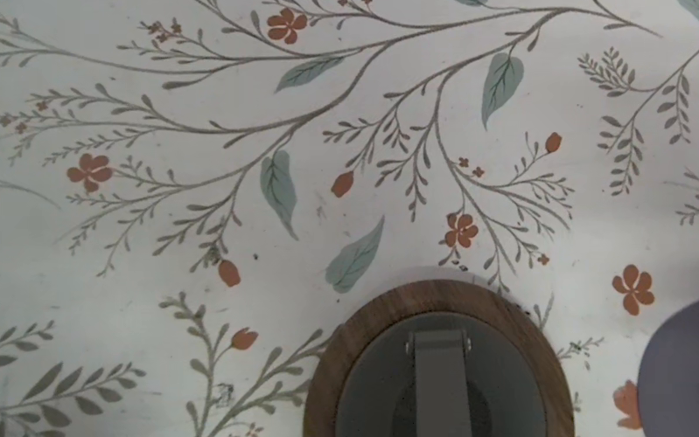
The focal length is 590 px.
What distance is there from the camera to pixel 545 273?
21.8 centimetres

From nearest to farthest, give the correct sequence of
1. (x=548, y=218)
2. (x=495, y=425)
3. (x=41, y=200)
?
(x=495, y=425), (x=548, y=218), (x=41, y=200)

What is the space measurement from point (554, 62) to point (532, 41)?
0.043 ft

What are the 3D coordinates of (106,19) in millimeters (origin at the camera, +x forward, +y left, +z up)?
(261, 98, 78)

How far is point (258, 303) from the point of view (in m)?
0.227

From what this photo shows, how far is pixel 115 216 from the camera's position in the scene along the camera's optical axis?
0.240 meters

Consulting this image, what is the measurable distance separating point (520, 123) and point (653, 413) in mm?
115

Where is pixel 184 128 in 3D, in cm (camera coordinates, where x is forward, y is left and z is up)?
(24.6, 6.3, 3.4)

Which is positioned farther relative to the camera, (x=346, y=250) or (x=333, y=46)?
(x=333, y=46)

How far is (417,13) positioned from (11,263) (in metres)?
0.178

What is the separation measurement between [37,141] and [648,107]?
0.802ft

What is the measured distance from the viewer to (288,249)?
23.1 cm

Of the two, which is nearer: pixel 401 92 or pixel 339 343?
pixel 339 343

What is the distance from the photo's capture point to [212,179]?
9.45 inches

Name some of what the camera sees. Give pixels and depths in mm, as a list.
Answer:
- phone stand [374, 428]: 202 mm

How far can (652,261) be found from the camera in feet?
0.705

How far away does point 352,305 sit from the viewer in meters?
0.223

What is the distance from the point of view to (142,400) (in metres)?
0.223
